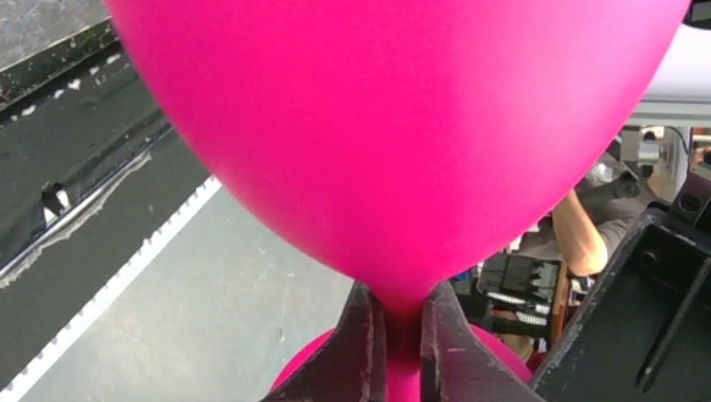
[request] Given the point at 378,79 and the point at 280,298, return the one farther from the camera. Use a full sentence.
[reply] Given the point at 378,79 and the point at 280,298, the farther one from the lens is the point at 280,298.
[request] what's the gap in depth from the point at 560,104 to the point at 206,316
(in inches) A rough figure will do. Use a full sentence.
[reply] Along the optical axis, the point at 206,316 is offset behind the point at 560,104 by 16 in.
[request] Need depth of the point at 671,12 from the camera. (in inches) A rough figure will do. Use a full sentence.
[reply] The scene depth at the point at 671,12 is 3 in.
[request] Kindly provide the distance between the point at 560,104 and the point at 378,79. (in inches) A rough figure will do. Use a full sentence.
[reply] Taking depth into account, the point at 560,104 and the point at 378,79 are 1 in apart.
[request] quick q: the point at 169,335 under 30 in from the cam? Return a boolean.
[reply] True
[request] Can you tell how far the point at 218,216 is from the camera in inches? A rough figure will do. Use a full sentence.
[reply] The estimated depth of the point at 218,216 from the camera is 20 in.
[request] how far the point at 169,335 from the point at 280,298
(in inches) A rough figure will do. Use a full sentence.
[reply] distance from the point at 169,335 to the point at 280,298 is roughly 6 in
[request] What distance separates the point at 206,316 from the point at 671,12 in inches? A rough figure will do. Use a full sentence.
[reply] The straight-line distance between the point at 206,316 and the point at 671,12 is 18 in.
